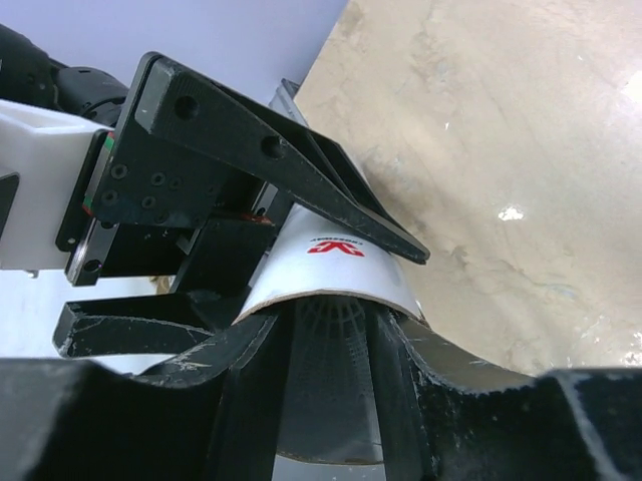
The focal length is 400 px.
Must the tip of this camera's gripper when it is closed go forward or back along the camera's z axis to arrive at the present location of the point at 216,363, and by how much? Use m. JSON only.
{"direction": "back", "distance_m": 0.073}

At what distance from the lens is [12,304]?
4.435 feet

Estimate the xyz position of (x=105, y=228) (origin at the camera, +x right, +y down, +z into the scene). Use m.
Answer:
(-0.085, -0.007, 0.149)

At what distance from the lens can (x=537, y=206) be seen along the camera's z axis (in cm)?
32.3

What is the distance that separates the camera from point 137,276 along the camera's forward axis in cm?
17.9

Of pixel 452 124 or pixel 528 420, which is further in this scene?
pixel 452 124

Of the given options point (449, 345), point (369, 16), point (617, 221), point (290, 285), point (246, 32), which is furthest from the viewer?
point (246, 32)

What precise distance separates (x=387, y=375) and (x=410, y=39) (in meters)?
0.457

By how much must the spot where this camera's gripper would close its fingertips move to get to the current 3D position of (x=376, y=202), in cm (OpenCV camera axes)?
(2.4, -3.8, 3.7)

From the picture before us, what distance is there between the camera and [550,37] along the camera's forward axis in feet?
1.079

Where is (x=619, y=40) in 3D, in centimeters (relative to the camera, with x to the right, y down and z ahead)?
(21.5, -15.3, 28.9)

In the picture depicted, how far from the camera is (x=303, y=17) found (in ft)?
1.896

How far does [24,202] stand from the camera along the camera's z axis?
129mm

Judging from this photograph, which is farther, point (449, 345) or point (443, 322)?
point (443, 322)

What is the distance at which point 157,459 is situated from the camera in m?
0.046

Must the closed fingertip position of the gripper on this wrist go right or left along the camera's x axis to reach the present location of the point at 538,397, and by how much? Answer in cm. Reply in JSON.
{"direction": "right", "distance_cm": 2.0}

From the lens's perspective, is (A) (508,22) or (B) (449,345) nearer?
(B) (449,345)

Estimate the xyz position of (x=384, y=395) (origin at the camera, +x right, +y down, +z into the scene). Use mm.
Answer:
(14, 37, 98)

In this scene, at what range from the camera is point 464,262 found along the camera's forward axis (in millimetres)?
370

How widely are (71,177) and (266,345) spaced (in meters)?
0.095

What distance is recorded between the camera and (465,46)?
39.4 cm

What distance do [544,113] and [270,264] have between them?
295mm

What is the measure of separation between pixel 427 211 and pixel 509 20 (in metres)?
0.191

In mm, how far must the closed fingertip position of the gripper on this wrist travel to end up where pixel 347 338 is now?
31

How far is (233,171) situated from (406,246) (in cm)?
8.2

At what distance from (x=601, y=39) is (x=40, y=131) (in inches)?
14.49

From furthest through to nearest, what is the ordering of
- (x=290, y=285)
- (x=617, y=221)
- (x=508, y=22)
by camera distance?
(x=508, y=22) > (x=617, y=221) > (x=290, y=285)
